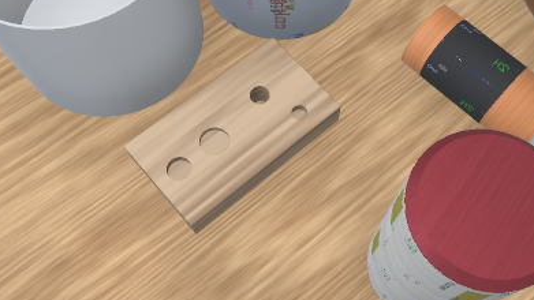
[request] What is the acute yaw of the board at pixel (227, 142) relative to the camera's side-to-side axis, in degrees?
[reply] 40°
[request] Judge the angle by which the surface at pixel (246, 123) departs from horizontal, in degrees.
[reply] 0°
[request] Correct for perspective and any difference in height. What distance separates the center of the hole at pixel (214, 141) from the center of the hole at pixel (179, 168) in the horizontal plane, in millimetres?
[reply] 25 mm
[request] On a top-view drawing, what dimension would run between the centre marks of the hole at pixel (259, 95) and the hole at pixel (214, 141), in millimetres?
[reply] 39 mm
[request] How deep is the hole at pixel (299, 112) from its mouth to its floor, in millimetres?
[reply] 6 mm
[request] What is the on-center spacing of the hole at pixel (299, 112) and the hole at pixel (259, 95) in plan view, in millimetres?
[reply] 26 mm
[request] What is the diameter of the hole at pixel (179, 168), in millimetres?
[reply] 14 mm
